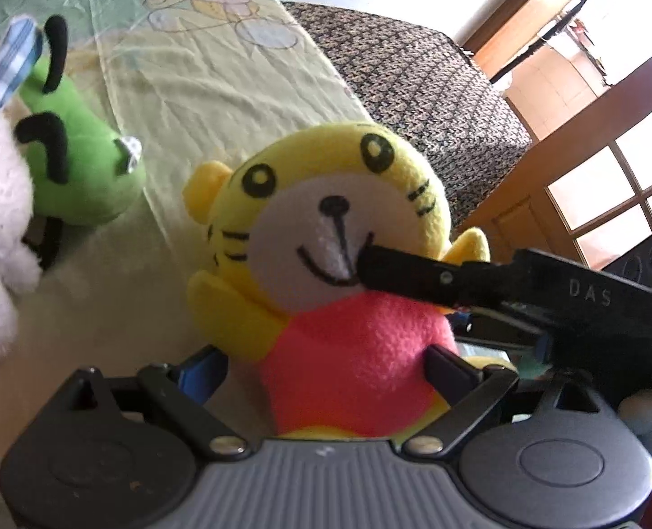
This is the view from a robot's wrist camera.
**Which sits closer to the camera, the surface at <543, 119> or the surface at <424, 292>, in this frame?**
the surface at <424, 292>

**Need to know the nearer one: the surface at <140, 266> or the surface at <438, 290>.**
the surface at <438, 290>

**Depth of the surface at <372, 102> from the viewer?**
20.1 inches

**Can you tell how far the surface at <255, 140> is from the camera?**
8.7 inches

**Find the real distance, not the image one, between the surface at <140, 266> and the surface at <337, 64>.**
20.2 inches

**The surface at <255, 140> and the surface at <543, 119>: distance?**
95.0 inches

